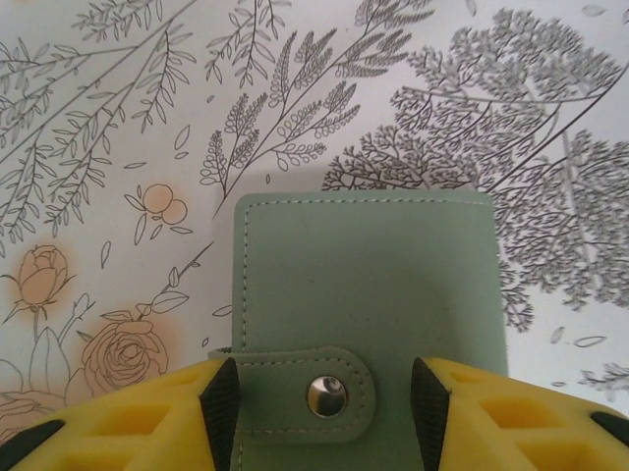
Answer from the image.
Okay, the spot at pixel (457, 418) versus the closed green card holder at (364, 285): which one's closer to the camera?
From the camera's viewpoint, the closer of the spot at pixel (457, 418) and the closed green card holder at (364, 285) is the spot at pixel (457, 418).
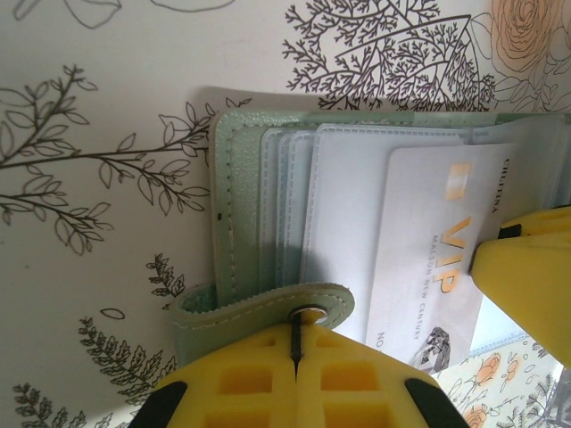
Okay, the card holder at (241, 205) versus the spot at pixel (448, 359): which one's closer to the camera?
From the camera's viewpoint, the closer of the card holder at (241, 205) and the spot at pixel (448, 359) is the card holder at (241, 205).
